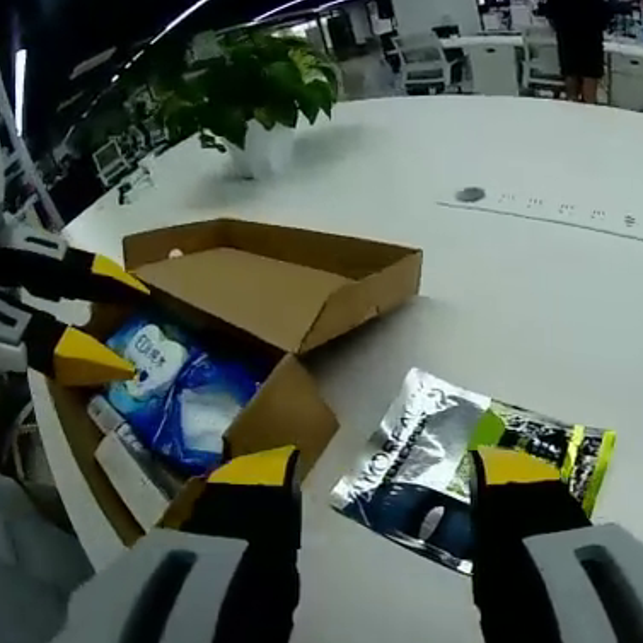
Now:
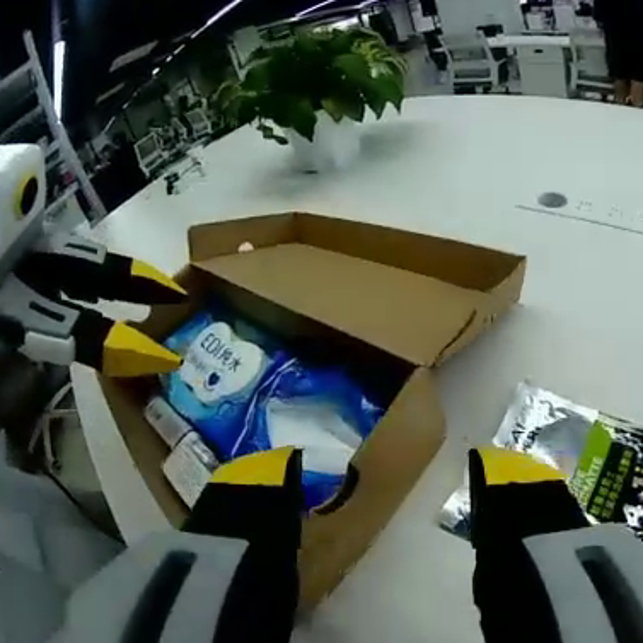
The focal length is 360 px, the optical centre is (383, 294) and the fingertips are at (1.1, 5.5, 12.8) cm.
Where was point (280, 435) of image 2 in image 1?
[190, 423]
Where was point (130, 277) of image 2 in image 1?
[91, 275]
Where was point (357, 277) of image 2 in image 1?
[267, 277]
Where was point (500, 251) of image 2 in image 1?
[396, 245]
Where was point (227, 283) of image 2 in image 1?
[153, 288]
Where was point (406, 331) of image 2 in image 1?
[289, 324]
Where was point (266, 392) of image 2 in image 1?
[182, 384]
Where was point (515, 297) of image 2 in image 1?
[414, 289]
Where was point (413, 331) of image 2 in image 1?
[296, 324]
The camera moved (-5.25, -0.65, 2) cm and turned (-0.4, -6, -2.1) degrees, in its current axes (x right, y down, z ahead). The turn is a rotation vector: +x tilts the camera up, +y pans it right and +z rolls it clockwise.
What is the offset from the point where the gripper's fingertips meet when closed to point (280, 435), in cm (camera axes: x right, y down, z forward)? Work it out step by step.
In image 1: (190, 423)
Lens distortion: too large to triangulate
Estimated depth ≈ 22.1 cm
Right of the camera ≈ -6.9 cm
Down from the camera ≈ 9.5 cm
Offset = (right, down, depth) - fingertips = (-6.9, 9.5, 22.1) - (1.1, 5.5, 12.8) = (-8.0, 4.0, 9.3) cm
If I closed now, would that point be between the fingertips? no
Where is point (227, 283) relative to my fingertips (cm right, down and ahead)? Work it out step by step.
In image 1: (153, 288)
Lens distortion: too large to triangulate
Estimated depth ≈ 29.9 cm
Right of the camera ≈ -13.8 cm
Down from the camera ≈ -0.9 cm
Offset = (right, down, depth) - fingertips = (-13.8, -0.9, 29.9) - (1.1, 5.5, 12.8) = (-14.9, -6.4, 17.1) cm
If I closed now, would that point be between the fingertips? no
